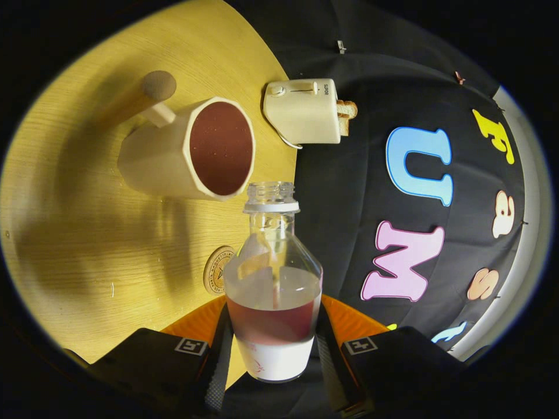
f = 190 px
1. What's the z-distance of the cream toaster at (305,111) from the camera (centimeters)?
33.1cm
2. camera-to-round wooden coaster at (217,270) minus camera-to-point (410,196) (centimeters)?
-29.2cm
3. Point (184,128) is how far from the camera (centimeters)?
7.4cm
